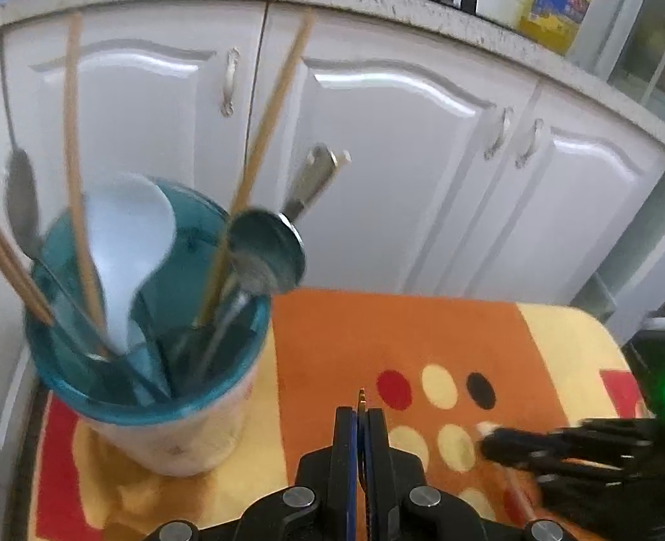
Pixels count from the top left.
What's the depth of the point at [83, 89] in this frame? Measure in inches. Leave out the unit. 19.3
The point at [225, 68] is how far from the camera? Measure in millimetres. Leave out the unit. 515
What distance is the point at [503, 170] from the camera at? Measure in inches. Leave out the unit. 26.5
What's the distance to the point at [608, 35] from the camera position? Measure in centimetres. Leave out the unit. 83.7
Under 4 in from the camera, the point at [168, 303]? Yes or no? No
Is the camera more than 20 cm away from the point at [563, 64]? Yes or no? Yes
